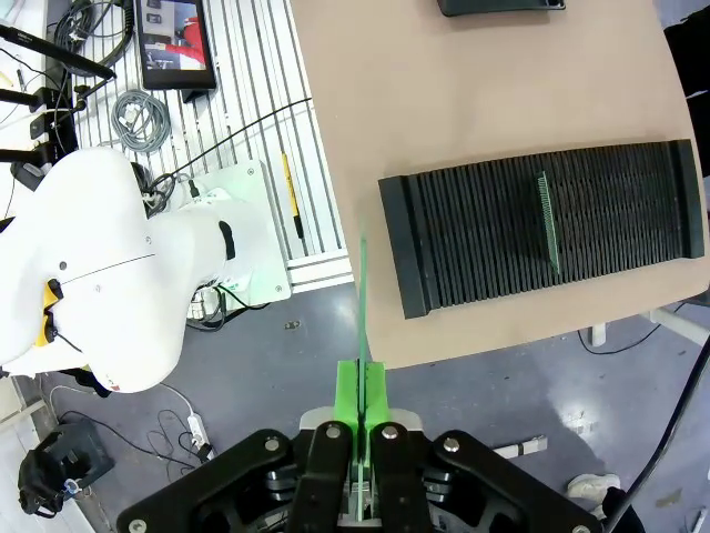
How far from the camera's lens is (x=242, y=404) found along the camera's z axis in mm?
1623

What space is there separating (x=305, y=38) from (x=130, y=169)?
308mm

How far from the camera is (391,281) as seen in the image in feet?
1.765

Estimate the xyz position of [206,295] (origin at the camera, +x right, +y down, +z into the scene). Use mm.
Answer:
(-259, 33, 650)

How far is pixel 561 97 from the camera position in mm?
470

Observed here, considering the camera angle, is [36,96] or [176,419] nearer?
[36,96]

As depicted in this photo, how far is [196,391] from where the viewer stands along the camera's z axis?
1643 mm

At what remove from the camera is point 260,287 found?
2.259 ft

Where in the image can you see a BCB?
(362, 290)

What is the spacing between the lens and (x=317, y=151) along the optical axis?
653 millimetres

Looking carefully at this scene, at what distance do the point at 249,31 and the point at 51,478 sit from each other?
2.137 m

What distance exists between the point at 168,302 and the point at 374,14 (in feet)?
1.498

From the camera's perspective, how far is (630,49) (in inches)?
17.34

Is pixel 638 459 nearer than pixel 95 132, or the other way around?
pixel 95 132

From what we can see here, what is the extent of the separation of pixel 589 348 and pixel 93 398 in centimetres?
241.0

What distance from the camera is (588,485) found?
1.456 metres

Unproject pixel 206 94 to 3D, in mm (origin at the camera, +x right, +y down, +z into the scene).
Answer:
(-281, -336, 651)

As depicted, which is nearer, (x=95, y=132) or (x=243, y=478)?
(x=243, y=478)
